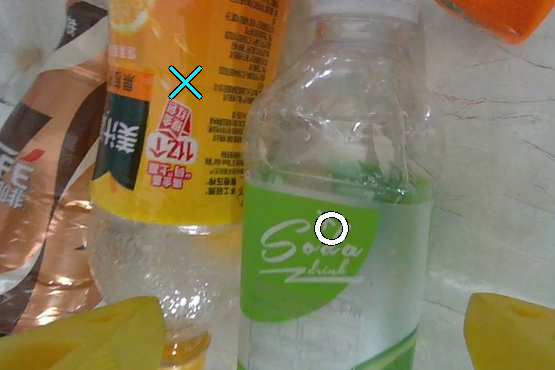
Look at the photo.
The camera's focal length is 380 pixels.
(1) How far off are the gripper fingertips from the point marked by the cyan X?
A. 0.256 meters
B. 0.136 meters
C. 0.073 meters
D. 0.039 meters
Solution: C
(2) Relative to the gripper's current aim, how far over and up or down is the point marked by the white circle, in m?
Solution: right by 0.005 meters; up by 0.017 meters
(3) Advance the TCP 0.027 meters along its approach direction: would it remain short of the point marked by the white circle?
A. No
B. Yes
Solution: A
